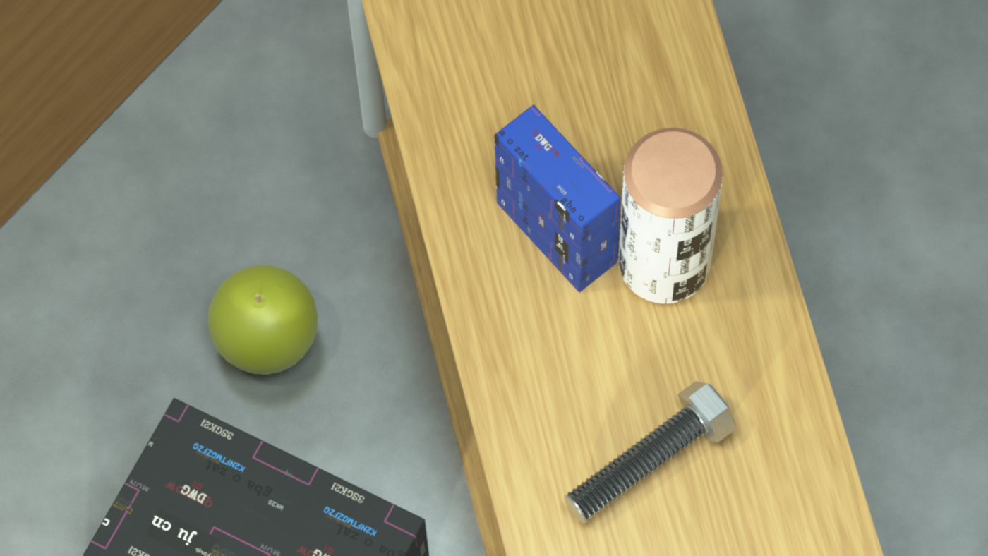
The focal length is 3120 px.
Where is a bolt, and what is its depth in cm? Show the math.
Position in the image: (655, 449)
Edge pixels: (571, 511), (723, 399)
Size in pixels = √((723 − 571)² + (511 − 399)²) = 189 px
Real size ≈ 10.5 cm
Depth = focal length × real size ÷ size in pixels = 3120 × 10.5 ÷ 189 = 173.3 cm
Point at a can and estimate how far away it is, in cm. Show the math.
Position in the image: (669, 214)
Edge pixels: (621, 209), (716, 221)
Size in pixels = √((716 − 621)² + (221 − 209)²) = 96 px
Real size ≈ 5.3 cm
Depth = focal length × real size ÷ size in pixels = 3120 × 5.3 ÷ 96 = 172.2 cm
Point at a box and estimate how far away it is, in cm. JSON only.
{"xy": [557, 198], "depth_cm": 170.1}
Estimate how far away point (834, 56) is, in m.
2.06
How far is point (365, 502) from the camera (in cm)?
184.8
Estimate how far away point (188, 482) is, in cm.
185.4
